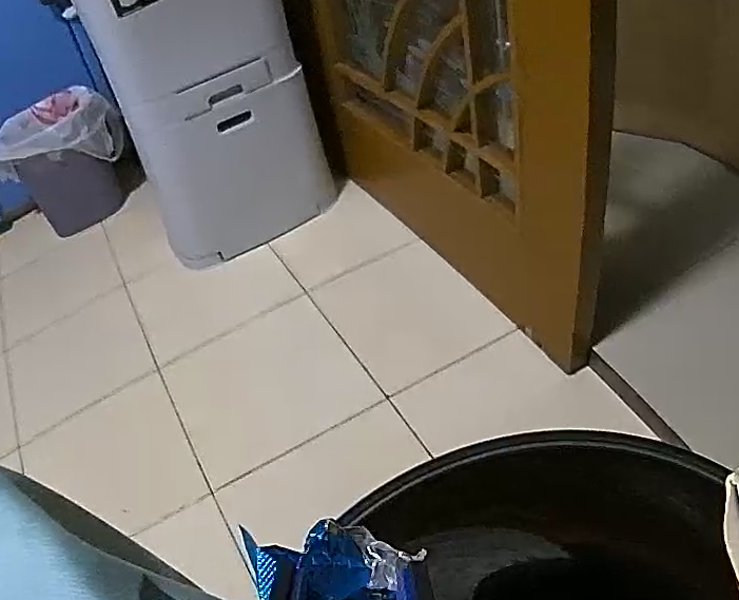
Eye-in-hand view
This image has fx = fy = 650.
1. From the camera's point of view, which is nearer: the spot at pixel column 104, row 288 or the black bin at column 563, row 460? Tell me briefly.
the black bin at column 563, row 460
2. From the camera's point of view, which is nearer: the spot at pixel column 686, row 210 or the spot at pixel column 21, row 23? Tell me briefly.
the spot at pixel column 686, row 210
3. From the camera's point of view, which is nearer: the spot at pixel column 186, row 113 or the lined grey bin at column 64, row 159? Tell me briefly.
the spot at pixel column 186, row 113
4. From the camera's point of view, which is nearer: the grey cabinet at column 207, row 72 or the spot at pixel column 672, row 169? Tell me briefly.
the grey cabinet at column 207, row 72
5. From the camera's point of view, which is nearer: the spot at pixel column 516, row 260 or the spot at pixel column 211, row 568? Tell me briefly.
the spot at pixel column 211, row 568
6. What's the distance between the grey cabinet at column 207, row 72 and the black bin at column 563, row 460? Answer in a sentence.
They're about 1025 millimeters apart.
